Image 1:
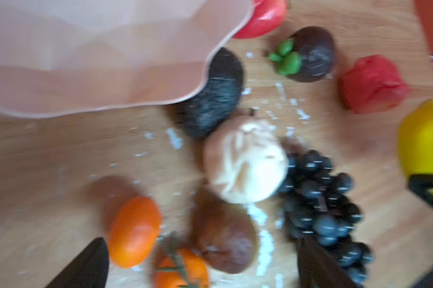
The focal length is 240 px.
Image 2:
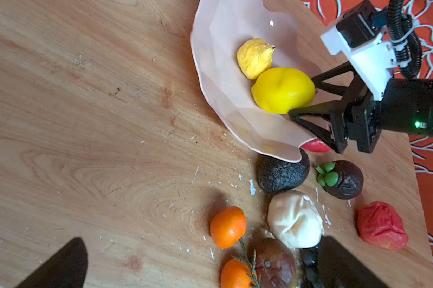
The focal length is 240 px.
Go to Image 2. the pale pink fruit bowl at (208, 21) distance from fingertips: 0.28 meters
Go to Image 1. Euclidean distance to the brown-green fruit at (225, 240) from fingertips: 0.09 meters
